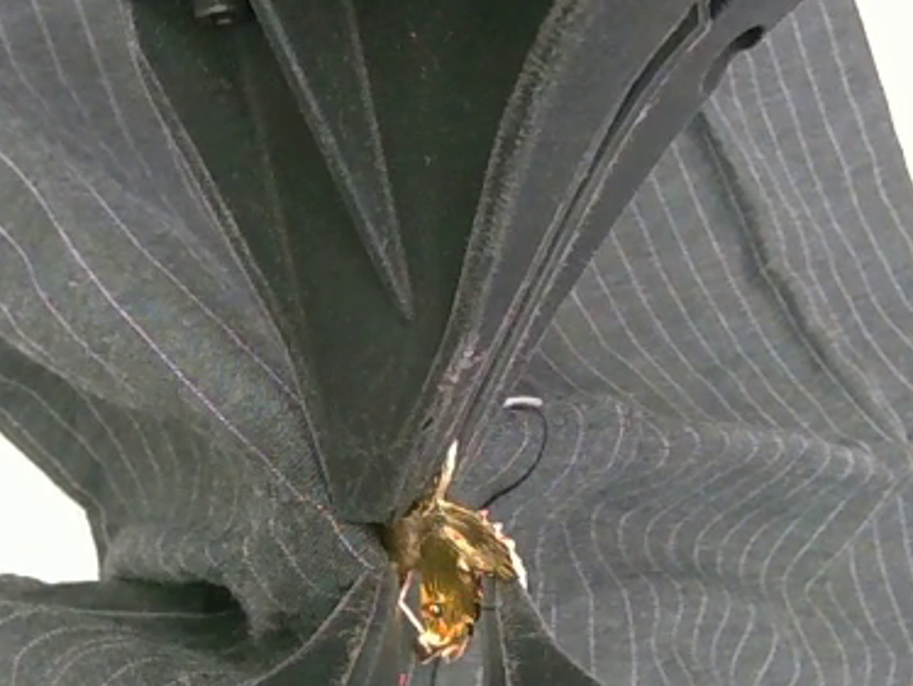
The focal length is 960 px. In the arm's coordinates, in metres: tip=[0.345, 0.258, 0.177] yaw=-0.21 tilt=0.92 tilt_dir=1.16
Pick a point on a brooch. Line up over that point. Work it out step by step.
Brooch: at (450, 545)
Spot straight below the gripper: (441, 593)
Offset right in the picture ≈ 0.000 m
Offset up in the picture ≈ 0.008 m
Picture right, in the arm's axes = (cos(yaw), sin(yaw)) = (cos(-0.21), sin(-0.21)) = (0.978, -0.208)
Picture up, in the arm's axes = (-sin(yaw), cos(yaw)) = (0.208, 0.978)
Move = offset right · picture right + offset up · picture up = 0.000 · (0.978, -0.208) + 0.008 · (0.208, 0.978) = (0.002, 0.008) m
New position = tip + move = (0.345, 0.258) + (0.002, 0.008) = (0.347, 0.266) m
Distance to move = √(0.002² + 0.008²) = 0.008 m
Lined up before moving (within 0.02 m)? 0.008 < 0.02, so yes
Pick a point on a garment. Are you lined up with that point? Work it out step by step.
Garment: at (770, 528)
Spot straight below the gripper: (441, 593)
Offset right in the picture ≈ 0.148 m
Offset up in the picture ≈ 0.000 m
Picture right, in the arm's axes = (cos(yaw), sin(yaw)) = (cos(-0.21), sin(-0.21)) = (0.978, -0.208)
Picture up, in the arm's axes = (-sin(yaw), cos(yaw)) = (0.208, 0.978)
Move = offset right · picture right + offset up · picture up = 0.148 · (0.978, -0.208) + 0.000 · (0.208, 0.978) = (0.145, -0.031) m
New position = tip + move = (0.345, 0.258) + (0.145, -0.031) = (0.490, 0.227) m
Distance to move = √(0.145² + (-0.031)²) = 0.148 m
Lined up (within 0.02 m)? 0.148 ≥ 0.02, so no
